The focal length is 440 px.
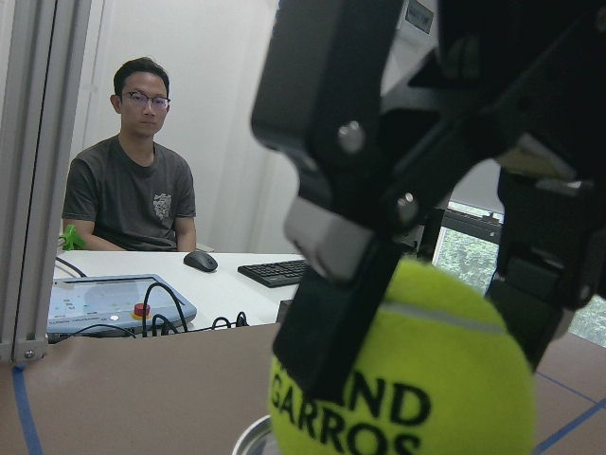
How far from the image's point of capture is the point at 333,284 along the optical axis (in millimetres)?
109

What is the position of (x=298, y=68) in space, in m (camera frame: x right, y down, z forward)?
(-0.001, -0.033, 0.090)

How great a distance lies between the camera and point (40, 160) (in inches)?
18.07

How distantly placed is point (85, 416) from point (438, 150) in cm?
46.1

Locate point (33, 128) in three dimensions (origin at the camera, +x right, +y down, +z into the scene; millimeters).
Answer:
(-275, -103, 447)

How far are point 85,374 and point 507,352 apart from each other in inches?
19.68

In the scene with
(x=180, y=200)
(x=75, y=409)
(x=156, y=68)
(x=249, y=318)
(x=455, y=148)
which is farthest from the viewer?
(x=180, y=200)

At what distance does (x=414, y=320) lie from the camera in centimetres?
12.4

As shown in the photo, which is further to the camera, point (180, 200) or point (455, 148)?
point (180, 200)

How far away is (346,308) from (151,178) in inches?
63.61

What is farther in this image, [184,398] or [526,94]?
[184,398]

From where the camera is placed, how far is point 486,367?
123 millimetres

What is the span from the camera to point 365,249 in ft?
0.345

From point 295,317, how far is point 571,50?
96 mm

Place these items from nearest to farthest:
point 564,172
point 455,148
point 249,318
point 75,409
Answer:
point 455,148 < point 564,172 < point 75,409 < point 249,318

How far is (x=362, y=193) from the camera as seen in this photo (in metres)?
0.101

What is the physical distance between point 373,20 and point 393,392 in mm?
92

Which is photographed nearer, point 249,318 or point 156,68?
point 249,318

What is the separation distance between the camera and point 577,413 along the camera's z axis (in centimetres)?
69.1

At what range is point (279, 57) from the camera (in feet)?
0.306

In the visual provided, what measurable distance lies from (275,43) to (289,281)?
1232 mm

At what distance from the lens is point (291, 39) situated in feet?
0.297

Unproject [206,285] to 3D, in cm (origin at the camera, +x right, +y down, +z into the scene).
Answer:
(-25.1, 14.7, 114.8)
